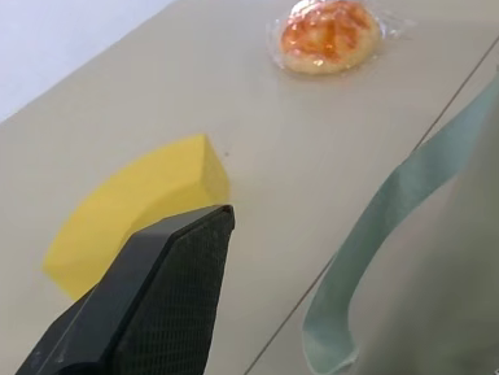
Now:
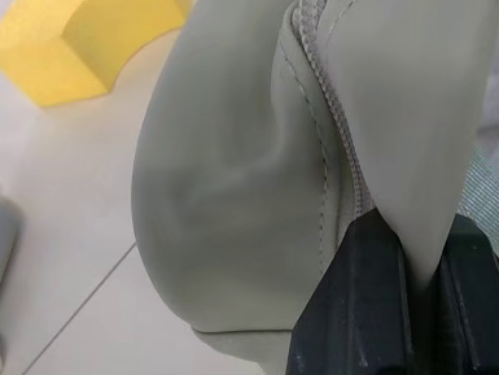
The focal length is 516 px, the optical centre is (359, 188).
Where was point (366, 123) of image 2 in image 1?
out of view
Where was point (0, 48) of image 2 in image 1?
[57, 264]
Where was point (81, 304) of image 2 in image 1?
out of view
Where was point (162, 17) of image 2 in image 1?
hidden
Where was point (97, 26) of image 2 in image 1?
hidden
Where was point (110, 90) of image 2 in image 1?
hidden
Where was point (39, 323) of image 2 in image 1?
out of view
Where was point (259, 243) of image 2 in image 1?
out of view
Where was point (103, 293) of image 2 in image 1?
out of view
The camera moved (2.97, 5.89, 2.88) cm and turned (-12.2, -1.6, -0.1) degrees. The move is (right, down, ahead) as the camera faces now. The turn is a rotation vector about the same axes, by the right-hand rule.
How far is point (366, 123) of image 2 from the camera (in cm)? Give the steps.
Same point in image 1: out of view, so can't triangulate
Estimated depth ≈ 7.8 cm
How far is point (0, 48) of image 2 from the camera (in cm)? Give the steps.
Same point in image 1: (57, 264)
Lens distortion: too large to triangulate
Estimated depth ≈ 29.0 cm
